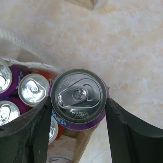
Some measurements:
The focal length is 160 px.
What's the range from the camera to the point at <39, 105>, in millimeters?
125 mm
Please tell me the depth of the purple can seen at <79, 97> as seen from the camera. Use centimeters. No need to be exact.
14 cm
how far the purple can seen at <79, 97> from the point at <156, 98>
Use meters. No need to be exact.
0.30 m
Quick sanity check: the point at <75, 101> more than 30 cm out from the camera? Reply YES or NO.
NO
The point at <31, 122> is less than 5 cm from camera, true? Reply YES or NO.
NO
